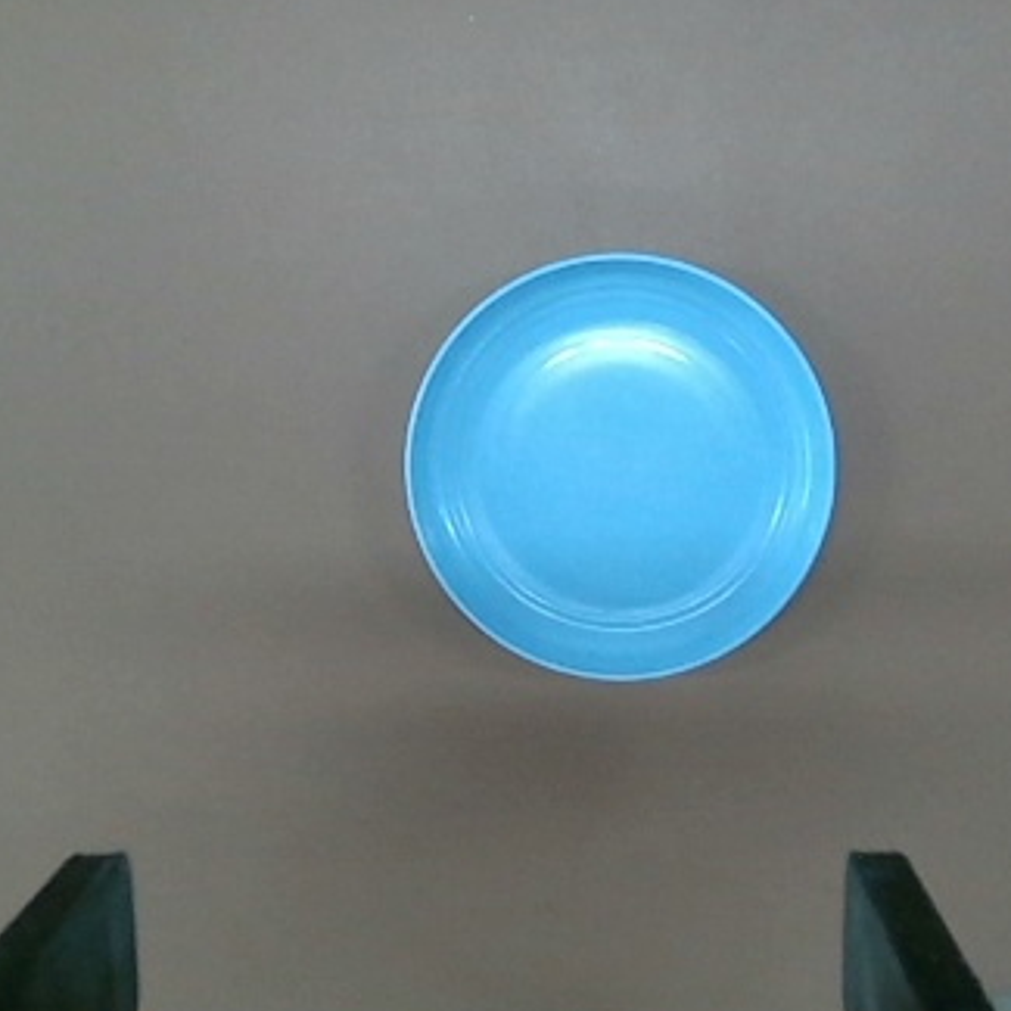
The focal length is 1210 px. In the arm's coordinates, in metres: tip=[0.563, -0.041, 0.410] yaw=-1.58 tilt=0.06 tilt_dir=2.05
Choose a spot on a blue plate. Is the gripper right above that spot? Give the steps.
Blue plate: pixel (617, 427)
Where the gripper would land: (595, 454)
Error right in the image ≈ 0.011 m
Error up in the image ≈ 0.012 m
Image right, in the arm's axes = (cos(yaw), sin(yaw)) = (cos(-1.58), sin(-1.58)) = (-0.009, -1.000)
Image up, in the arm's axes = (-sin(yaw), cos(yaw)) = (1.000, -0.009)
Move = error right × image right + error up × image up = 0.011 × (-0.009, -1.000) + 0.012 × (1.000, -0.009) = (0.012, -0.011) m
New position = tip + move = (0.563, -0.041) + (0.012, -0.011) = (0.575, -0.052) m
Distance to move = √(0.012² + (-0.011)²) = 0.016 m
Lined up (within 0.02 m)? 0.016 < 0.02, so yes
